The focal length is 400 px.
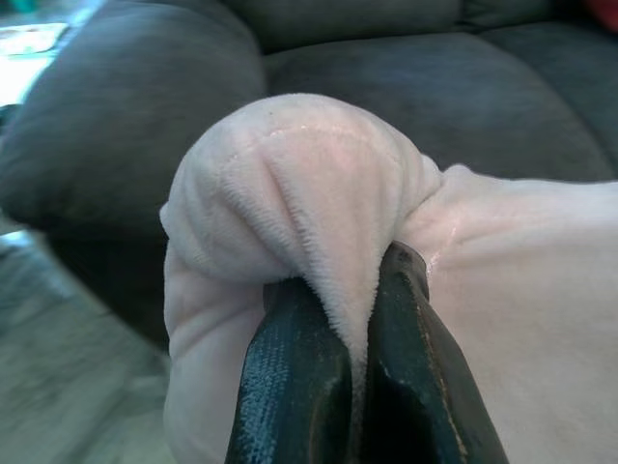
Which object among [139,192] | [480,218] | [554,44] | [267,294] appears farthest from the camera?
[554,44]

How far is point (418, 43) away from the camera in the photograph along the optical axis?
2.556ft

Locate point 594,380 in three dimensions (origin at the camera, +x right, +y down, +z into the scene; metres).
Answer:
(0.066, 0.036, 0.090)

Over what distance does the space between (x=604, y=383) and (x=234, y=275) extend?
0.088 meters

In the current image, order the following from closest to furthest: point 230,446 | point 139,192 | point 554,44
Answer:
point 230,446, point 139,192, point 554,44

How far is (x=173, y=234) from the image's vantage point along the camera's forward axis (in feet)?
0.292

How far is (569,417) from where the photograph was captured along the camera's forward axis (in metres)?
0.087

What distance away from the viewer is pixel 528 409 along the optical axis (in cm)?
8.8

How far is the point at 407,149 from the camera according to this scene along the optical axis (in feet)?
0.329

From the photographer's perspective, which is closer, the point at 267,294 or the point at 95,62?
the point at 267,294

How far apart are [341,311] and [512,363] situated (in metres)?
0.059

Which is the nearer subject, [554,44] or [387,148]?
[387,148]

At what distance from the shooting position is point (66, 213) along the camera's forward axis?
1.116 feet

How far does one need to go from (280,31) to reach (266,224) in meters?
0.844

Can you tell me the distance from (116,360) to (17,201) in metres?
0.614

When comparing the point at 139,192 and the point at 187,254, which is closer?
the point at 187,254

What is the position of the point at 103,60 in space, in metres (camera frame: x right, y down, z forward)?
(-0.220, -0.176, 0.408)

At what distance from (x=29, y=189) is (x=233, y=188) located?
34.7cm

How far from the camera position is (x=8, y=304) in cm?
91.2

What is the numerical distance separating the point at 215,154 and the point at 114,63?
1.354ft

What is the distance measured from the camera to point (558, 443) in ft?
0.280

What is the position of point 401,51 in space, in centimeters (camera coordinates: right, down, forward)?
(17.2, -34.1, 75.3)

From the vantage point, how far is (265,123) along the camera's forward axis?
0.072 meters
